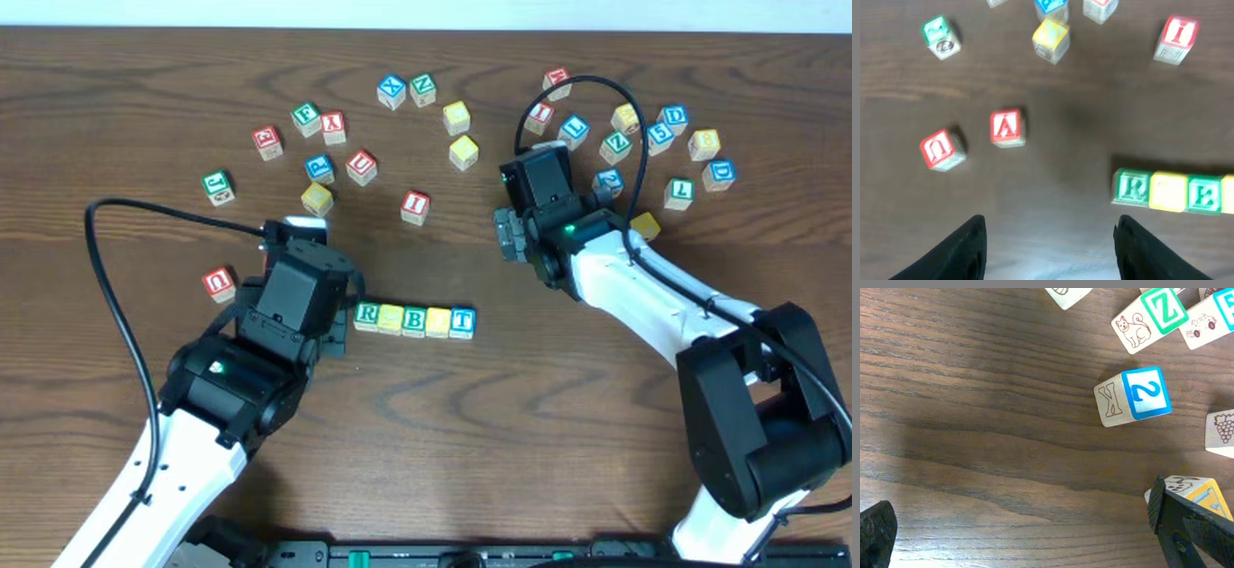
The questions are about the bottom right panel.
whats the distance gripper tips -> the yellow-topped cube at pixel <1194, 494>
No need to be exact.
Roughly 0.12 m
